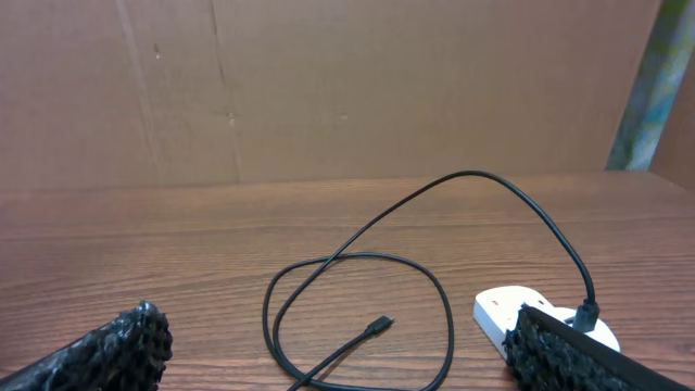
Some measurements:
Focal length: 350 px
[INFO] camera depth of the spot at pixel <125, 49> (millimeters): 546
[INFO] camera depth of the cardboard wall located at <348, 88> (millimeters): 572
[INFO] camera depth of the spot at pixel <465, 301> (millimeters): 353
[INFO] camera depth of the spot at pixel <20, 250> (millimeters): 465
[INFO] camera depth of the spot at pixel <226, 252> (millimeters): 443
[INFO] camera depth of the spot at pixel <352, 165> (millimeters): 626
